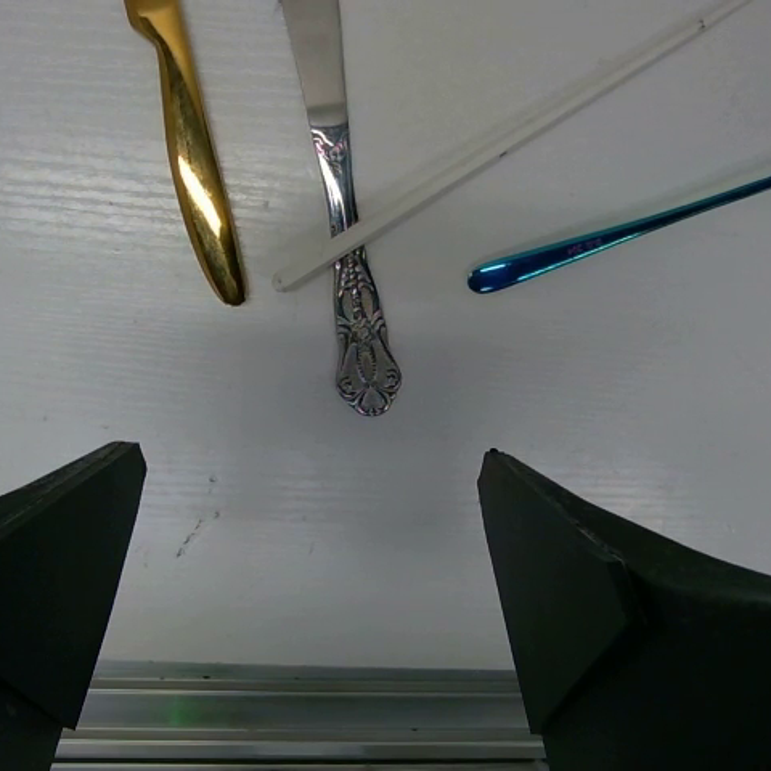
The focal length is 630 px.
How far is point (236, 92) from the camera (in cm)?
22.8
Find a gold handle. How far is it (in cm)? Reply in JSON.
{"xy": [198, 161], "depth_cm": 22.9}
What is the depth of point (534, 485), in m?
0.114
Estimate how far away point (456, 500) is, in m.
0.273
